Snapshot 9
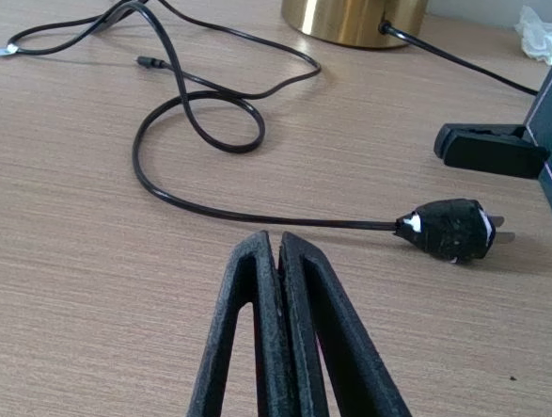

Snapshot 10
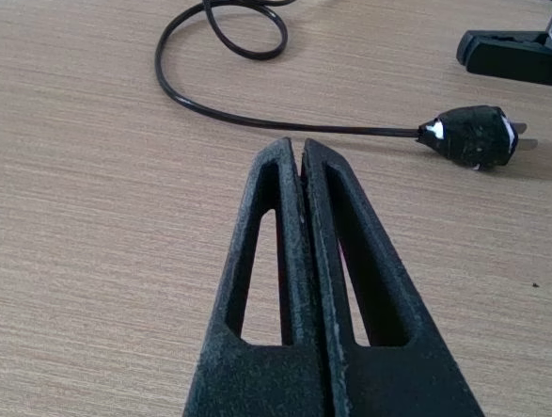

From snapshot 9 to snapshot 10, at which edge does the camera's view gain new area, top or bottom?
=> Bottom
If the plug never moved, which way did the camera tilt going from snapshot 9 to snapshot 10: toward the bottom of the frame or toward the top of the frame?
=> Toward the bottom of the frame
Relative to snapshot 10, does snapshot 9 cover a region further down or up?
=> Up
